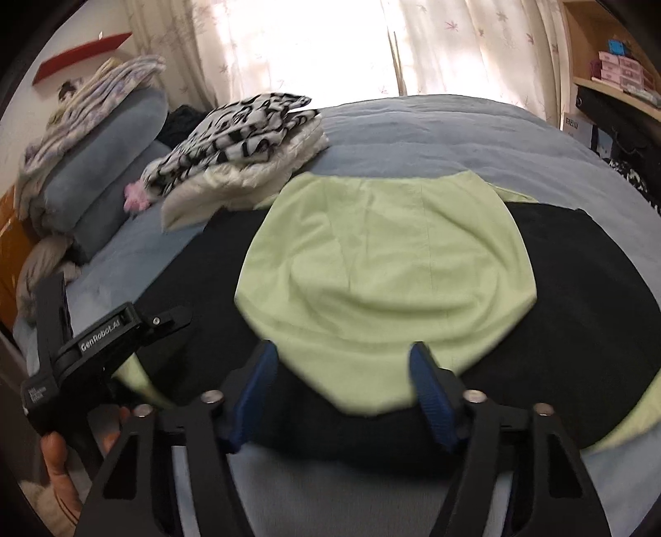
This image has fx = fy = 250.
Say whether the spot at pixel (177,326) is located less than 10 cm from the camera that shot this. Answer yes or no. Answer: no
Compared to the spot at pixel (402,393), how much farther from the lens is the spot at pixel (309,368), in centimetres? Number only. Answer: 2.9
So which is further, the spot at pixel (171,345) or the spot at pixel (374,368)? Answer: spot at pixel (171,345)
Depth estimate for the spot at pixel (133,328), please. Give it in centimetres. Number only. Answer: 18.2
